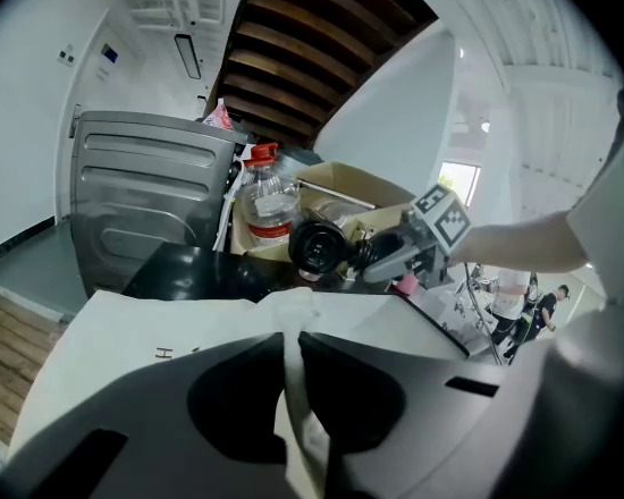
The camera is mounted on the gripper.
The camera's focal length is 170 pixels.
What depth does the camera see point x=218, y=204 at? 43.1 centimetres
Not the pixel distance, the real one: how far is point x=395, y=246 from point x=308, y=142? 226.0 centimetres
depth of point x=426, y=319 46.8 centimetres
